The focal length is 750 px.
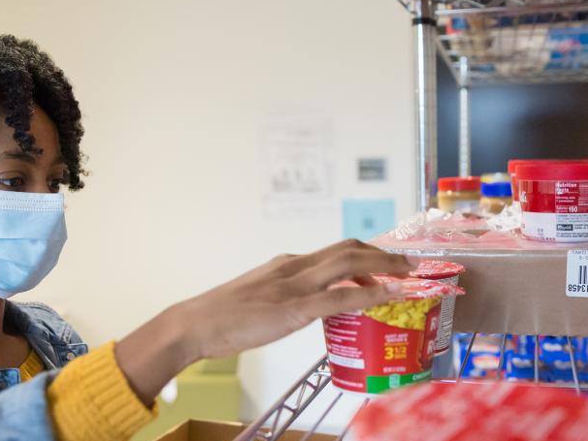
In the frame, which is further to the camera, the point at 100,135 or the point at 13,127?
the point at 100,135

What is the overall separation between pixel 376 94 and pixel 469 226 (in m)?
3.09

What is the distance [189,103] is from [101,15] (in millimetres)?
751

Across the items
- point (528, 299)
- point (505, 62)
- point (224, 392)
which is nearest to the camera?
point (528, 299)

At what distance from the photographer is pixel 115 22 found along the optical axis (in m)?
4.53

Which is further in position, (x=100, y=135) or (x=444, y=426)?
(x=100, y=135)

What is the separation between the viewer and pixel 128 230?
4.60m

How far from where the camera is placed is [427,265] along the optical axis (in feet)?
2.85

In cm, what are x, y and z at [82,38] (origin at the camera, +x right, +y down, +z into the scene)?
(-127, -109, 458)

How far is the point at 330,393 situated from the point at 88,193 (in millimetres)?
1920

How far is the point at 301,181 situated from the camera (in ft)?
14.2

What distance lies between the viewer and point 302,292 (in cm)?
70

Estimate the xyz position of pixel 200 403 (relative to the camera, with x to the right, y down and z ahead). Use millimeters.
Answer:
(-513, 1004, 4042)

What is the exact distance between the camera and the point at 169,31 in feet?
14.6

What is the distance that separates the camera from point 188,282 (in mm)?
4516

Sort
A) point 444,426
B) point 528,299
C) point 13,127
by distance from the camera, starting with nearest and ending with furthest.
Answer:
point 444,426, point 528,299, point 13,127

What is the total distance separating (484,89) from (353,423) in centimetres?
245

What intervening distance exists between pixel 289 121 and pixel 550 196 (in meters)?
3.44

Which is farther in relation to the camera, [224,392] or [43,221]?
[224,392]

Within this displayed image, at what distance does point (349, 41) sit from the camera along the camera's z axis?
418 centimetres

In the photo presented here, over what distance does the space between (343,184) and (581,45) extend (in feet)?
6.99

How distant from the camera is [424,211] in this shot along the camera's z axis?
55.1 inches

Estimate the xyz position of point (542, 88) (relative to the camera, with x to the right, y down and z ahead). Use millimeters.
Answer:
(942, -496, 2891)
